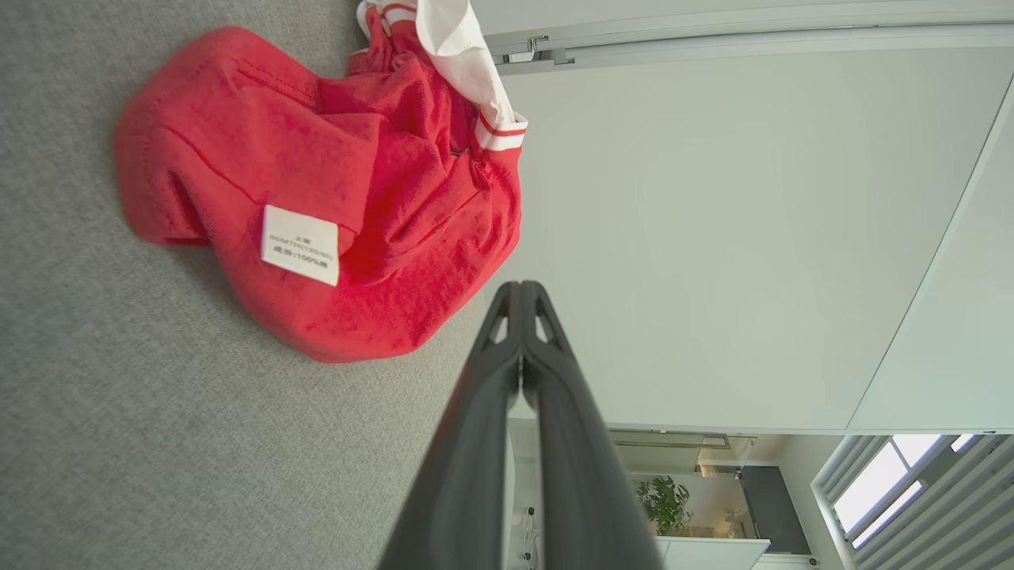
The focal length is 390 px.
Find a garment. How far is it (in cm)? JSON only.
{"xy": [318, 175], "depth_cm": 14.0}
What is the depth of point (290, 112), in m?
0.138
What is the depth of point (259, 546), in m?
0.156
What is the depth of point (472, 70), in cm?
19.6
